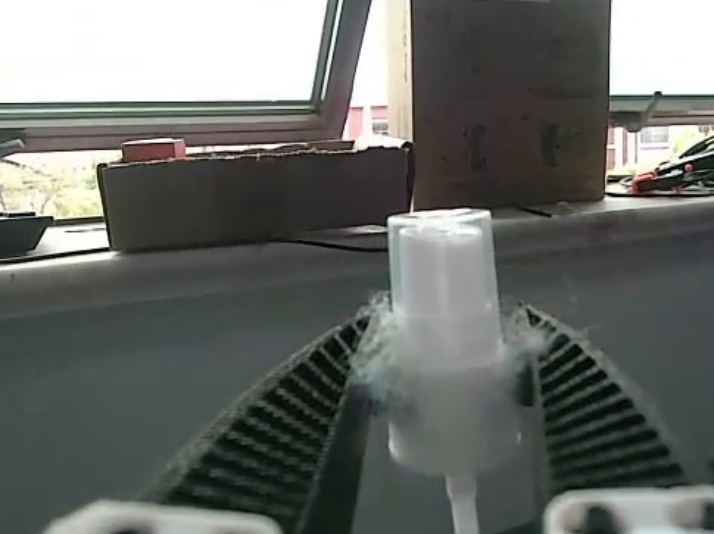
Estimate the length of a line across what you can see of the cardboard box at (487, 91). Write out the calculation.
Real span ~ 19.2 cm
Opposite edges: (389, 91), (608, 91)
Span in the image = 608 - 389 = 219 px
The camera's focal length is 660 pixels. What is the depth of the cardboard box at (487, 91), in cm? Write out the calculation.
Depth = focal length * real span / span in the image = 660 * 19.2 / 219 = 57.9 cm
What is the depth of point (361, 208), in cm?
43.3
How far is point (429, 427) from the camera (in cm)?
11.7
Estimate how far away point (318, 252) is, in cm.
43.2
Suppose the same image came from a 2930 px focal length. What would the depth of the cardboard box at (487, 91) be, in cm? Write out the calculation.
Depth = focal length * real span / span in the image = 2930 * 19.2 / 219 = 256.9 cm
